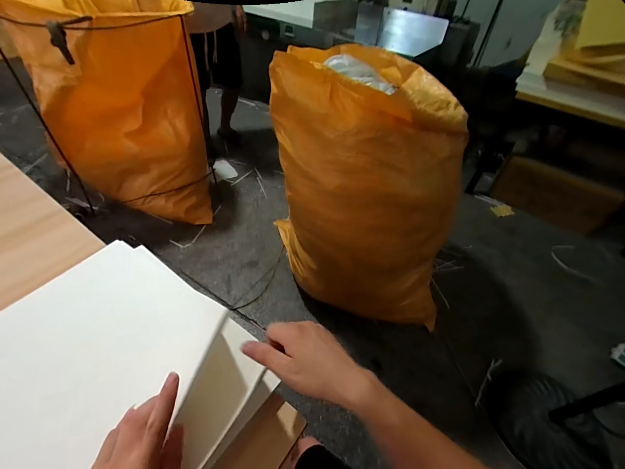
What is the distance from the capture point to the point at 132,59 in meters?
1.314

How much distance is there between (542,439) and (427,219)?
887mm

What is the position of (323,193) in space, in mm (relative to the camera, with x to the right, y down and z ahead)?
(39, -146, 1043)

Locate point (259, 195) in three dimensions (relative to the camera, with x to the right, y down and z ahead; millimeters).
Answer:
(-362, -266, 2013)

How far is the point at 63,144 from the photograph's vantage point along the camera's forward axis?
1.409 meters

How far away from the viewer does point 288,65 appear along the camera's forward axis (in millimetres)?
890

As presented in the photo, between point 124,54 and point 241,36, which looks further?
point 241,36

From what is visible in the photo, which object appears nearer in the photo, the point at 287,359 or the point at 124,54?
the point at 287,359

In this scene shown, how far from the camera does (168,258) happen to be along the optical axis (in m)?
1.551

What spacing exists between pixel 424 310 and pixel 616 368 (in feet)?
2.951

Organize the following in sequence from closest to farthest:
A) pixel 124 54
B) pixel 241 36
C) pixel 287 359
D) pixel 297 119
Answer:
pixel 287 359 → pixel 297 119 → pixel 124 54 → pixel 241 36

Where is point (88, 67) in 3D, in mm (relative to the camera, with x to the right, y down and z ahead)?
(-942, -699, 1231)

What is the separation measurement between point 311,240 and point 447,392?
813 mm

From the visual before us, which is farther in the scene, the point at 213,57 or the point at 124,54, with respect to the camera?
the point at 213,57

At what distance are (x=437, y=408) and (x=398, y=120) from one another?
3.586 ft

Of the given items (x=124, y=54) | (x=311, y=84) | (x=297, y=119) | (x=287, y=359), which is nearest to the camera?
(x=287, y=359)

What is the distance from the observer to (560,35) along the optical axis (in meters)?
1.608

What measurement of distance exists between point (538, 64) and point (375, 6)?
1.182 metres

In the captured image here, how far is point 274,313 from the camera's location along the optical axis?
141.1 cm

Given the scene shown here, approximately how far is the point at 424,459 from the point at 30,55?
1.982 m

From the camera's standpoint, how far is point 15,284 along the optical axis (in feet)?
1.800

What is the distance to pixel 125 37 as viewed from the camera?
4.055 feet

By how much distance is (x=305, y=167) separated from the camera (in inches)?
40.35
